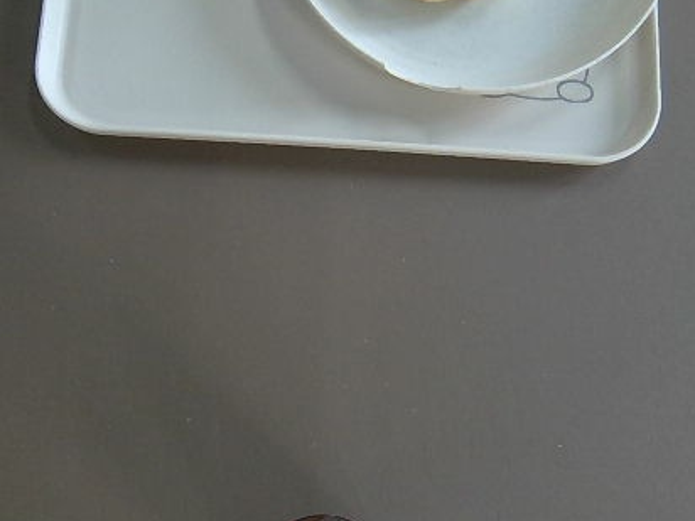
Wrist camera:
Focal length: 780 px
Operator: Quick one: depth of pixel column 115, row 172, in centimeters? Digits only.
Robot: 37.8
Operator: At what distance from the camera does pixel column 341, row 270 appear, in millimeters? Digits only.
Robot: 378
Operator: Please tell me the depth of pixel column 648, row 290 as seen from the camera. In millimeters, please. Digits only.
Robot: 390
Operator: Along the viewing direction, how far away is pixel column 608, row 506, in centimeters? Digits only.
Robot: 36.6
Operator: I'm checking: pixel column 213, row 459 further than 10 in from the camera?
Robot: yes
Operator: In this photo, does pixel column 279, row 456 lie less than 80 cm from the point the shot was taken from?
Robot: yes
